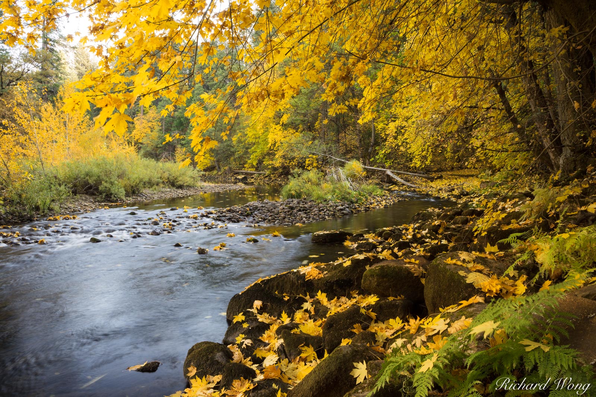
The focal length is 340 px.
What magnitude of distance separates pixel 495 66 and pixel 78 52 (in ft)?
159

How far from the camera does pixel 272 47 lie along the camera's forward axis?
3162 millimetres

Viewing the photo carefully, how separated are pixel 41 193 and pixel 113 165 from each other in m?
6.51

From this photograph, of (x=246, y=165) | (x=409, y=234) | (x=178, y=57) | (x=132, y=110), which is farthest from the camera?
(x=132, y=110)

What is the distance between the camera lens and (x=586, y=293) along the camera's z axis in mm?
2213

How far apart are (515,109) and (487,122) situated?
0.70 m

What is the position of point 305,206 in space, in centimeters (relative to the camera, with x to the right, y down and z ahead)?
(32, 33, 1477)

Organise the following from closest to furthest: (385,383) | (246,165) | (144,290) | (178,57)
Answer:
(385,383)
(178,57)
(144,290)
(246,165)

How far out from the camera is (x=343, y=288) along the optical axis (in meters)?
4.75

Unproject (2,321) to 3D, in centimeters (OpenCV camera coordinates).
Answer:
(-443, 185, 507)

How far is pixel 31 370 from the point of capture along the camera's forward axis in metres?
3.99

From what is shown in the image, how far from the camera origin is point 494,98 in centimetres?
652

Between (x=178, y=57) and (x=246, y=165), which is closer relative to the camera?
(x=178, y=57)

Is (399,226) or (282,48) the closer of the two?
(282,48)

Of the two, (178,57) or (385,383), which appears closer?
(385,383)

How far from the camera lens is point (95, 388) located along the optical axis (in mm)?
3619

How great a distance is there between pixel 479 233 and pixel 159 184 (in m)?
22.3

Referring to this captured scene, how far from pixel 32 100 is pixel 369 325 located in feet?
71.4

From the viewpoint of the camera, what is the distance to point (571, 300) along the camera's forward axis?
2041 mm

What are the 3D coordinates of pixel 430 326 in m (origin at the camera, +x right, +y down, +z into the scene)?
(0.98, 0.95, 2.49)

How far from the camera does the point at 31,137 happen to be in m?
18.0

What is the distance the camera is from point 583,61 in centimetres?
498

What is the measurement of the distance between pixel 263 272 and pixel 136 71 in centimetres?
484
